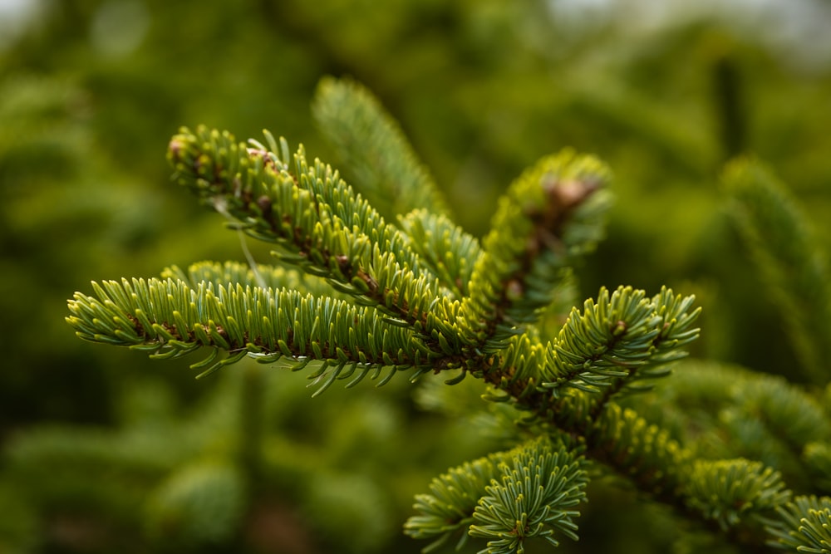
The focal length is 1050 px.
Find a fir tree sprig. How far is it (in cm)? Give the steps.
Pixel: (244, 326)
Edges: (70, 306), (429, 350)
Span in pixels = sqrt((429 - 70)^2 + (350 - 306)^2) = 362 px
True span: about 9.5 cm
Depth = focal length * true span / span in pixels = 1050 * 9.5 / 362 = 27.6 cm
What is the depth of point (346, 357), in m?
0.28
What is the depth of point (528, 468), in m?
0.29
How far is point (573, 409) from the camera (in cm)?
30.4
